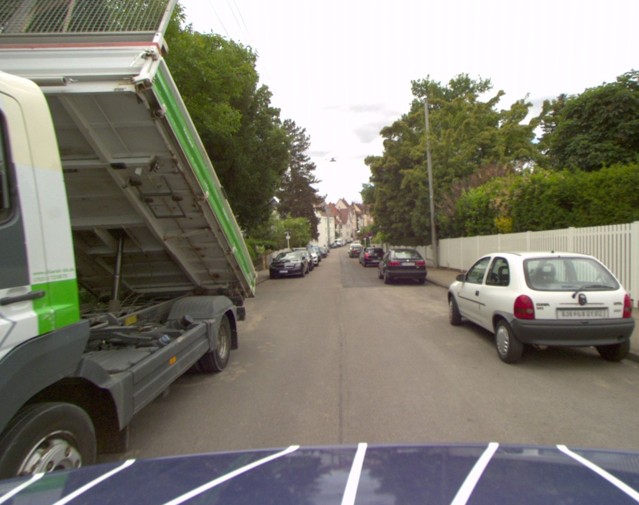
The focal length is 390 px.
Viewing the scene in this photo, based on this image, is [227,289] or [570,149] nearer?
[227,289]

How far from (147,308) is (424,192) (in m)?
20.1

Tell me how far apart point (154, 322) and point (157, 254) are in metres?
1.29

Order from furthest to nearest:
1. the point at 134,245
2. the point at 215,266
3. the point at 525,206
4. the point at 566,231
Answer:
the point at 525,206, the point at 566,231, the point at 215,266, the point at 134,245

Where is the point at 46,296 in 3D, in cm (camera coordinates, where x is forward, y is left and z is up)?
(230, 146, -24)

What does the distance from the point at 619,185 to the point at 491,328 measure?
596cm

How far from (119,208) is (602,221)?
980 centimetres

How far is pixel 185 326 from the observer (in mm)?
4823

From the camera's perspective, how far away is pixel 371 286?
614 inches

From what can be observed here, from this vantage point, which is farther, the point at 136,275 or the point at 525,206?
the point at 525,206

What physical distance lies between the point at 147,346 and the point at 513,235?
11944mm

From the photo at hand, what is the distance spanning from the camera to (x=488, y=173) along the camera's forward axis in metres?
17.6

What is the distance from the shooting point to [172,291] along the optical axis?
612 cm

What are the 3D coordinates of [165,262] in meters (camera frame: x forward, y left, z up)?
(5.15, 1.89, -0.13)

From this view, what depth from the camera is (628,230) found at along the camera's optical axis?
760 centimetres

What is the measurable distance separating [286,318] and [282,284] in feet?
30.1

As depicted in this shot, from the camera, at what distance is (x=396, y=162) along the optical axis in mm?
25253

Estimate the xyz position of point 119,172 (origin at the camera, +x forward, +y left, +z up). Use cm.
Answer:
(391, 185, 76)

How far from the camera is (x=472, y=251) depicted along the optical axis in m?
16.0

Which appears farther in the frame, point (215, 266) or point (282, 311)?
point (282, 311)

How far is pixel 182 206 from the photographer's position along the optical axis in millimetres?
4386

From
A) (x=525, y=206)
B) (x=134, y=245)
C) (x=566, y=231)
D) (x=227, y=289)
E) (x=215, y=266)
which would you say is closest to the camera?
(x=134, y=245)

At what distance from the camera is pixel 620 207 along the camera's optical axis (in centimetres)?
802
